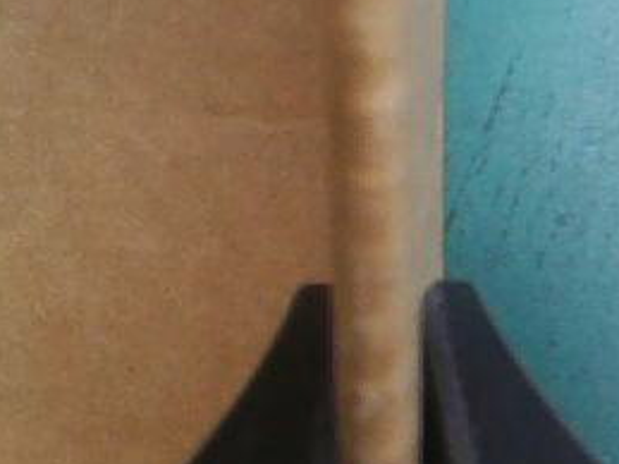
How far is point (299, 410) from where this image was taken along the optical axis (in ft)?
0.31

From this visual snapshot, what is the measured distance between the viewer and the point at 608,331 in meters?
0.38

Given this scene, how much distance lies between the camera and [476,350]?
0.10 metres

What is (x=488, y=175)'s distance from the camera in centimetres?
40.6

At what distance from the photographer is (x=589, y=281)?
38.9cm

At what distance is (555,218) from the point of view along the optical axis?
0.40 m

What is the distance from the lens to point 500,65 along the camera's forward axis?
41.3 cm

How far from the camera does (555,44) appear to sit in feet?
1.34

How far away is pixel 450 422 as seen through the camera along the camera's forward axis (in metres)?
0.09
